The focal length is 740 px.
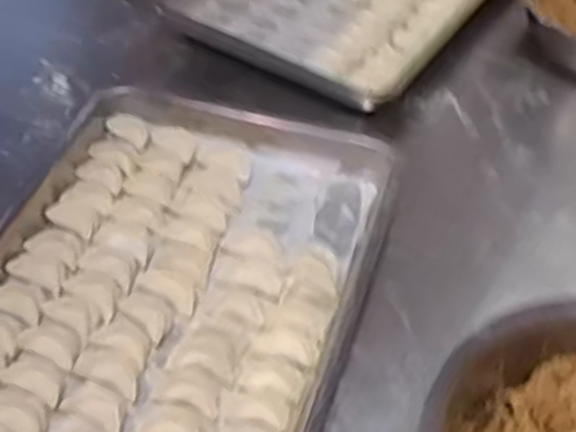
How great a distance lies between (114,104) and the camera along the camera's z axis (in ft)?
2.670

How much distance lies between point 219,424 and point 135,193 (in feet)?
0.879

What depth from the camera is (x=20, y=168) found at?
84.0 centimetres

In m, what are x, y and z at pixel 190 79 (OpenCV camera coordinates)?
(-0.123, -0.170, 0.913)

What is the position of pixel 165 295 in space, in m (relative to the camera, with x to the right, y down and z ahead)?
(-0.114, 0.073, 0.666)

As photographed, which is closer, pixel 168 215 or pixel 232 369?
pixel 232 369

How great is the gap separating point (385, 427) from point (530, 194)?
0.315 metres

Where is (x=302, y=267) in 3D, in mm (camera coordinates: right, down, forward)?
(12, 47, 676)

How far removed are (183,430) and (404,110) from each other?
477 mm

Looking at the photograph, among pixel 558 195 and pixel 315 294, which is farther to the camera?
pixel 558 195

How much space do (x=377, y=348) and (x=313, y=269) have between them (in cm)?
9.0

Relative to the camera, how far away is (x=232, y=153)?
2.608 feet

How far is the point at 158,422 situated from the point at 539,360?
30.4 cm

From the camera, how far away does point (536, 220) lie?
756 mm

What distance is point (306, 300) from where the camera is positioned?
0.661 meters

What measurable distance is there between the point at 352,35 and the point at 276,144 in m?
0.199

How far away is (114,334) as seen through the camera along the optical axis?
2.076 feet

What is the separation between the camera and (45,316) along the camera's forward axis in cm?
65.8

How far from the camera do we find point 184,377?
2.014 ft

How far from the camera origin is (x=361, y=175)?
0.769 metres
